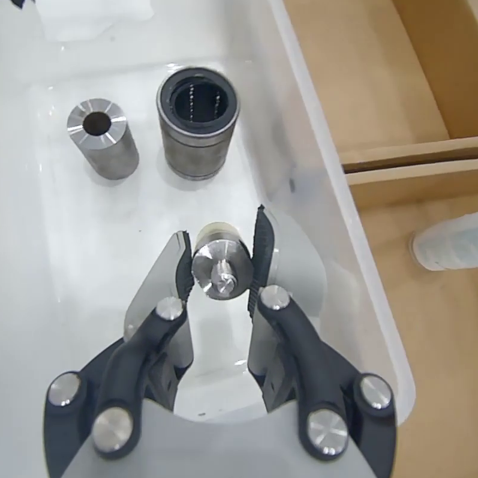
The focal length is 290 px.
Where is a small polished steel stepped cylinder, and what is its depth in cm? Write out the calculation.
Position in the image: (97, 126)
Edge pixels: (81, 103), (132, 172)
Span in pixels = √((132 − 81)² + (172 − 103)²) = 86 px
True span ≈ 5.9 cm
Distance = focal length × true span / span in pixels = 290 × 5.9 / 86 = 19.9 cm
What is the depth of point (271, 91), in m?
0.191
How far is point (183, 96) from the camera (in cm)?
18.6
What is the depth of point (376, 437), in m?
0.061
